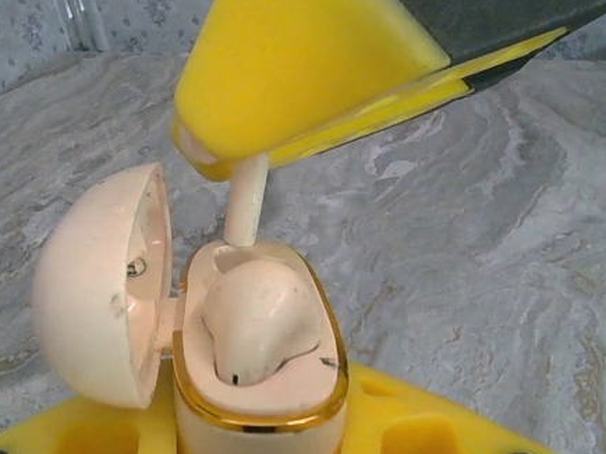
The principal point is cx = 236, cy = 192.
how far is the lid from the camera along each axis (x right, y down, z forward)? give three numbers in m.
(-0.015, 0.008, 0.064)
Where in 3D space is the pale beige earbud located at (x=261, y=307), relative to the camera? Use the camera axes x right, y down, z forward and give the answer in m.
(0.003, 0.014, 0.065)
